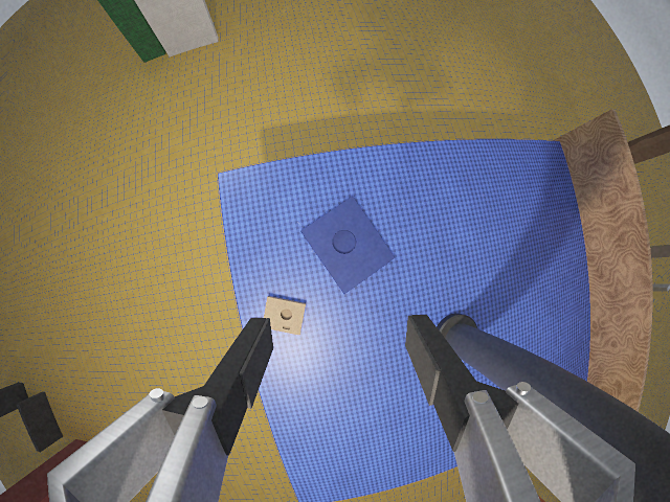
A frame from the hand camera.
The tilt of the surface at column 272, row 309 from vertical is 90 degrees.
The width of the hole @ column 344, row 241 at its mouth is 40 millimetres.
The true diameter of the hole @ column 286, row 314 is 19 millimetres.
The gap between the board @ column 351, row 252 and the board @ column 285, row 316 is 61 millimetres.
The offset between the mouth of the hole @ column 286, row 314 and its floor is 9 millimetres.
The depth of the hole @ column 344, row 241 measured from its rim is 7 millimetres.
